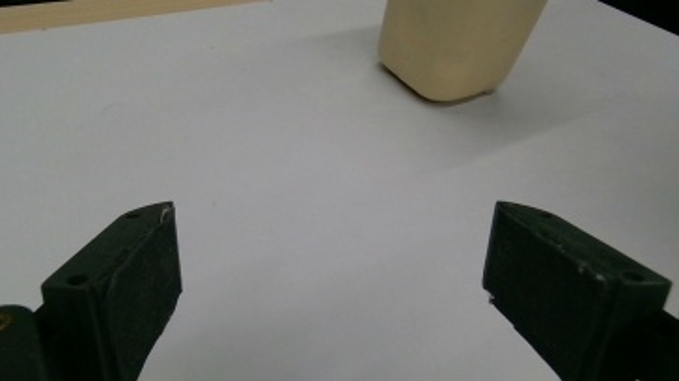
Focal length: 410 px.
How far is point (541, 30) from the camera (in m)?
0.417
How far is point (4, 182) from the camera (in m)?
0.204
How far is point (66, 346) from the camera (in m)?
0.069
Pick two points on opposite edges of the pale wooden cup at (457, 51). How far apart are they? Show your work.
Actual size ~ 10.0 cm
Edge pixels: (379, 51), (521, 51)
Size in pixels = 521 - 379 = 142 px
